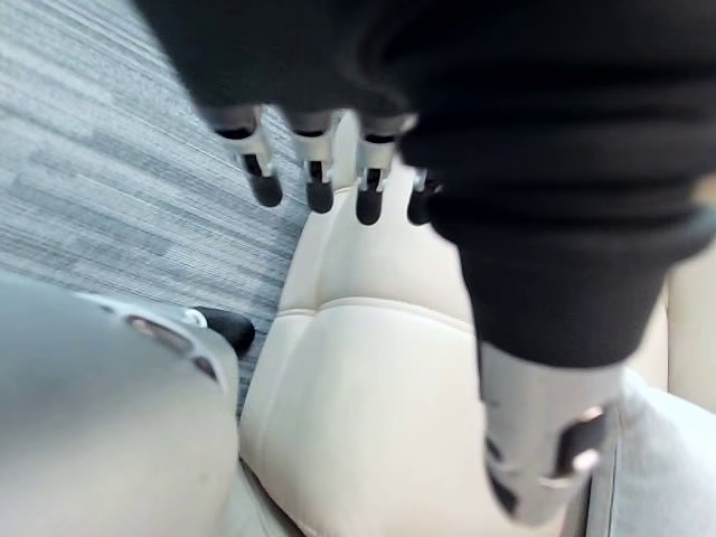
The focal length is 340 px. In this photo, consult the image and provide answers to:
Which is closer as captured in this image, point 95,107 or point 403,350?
point 403,350

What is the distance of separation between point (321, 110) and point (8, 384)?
183mm

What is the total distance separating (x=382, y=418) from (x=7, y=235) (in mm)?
538

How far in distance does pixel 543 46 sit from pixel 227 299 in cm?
57.7

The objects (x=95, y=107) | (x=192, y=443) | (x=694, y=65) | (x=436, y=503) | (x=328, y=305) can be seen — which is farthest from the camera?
(x=95, y=107)

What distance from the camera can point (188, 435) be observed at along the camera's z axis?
0.164 meters

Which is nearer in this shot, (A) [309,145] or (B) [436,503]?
(A) [309,145]

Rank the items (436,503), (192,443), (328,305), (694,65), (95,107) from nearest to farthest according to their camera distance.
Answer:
1. (694,65)
2. (192,443)
3. (436,503)
4. (328,305)
5. (95,107)

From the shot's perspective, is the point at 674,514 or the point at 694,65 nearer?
the point at 694,65

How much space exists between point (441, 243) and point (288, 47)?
0.808ft

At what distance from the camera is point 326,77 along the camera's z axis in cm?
6.9

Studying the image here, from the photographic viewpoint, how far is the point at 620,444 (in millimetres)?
338

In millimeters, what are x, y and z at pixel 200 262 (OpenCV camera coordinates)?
(-267, -28, 543)

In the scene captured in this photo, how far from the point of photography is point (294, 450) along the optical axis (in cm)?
30.0

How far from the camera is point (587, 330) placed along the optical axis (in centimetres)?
5.5

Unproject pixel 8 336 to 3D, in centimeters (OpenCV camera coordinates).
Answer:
(-17.6, 2.8, 16.5)

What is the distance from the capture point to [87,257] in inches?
18.73

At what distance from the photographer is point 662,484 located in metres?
0.303

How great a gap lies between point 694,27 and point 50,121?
67.7 centimetres

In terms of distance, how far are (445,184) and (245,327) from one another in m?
0.547

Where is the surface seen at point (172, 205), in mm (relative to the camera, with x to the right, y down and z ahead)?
(-305, -117, 532)

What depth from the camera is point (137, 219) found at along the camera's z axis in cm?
50.8

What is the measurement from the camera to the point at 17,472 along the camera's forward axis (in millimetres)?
96
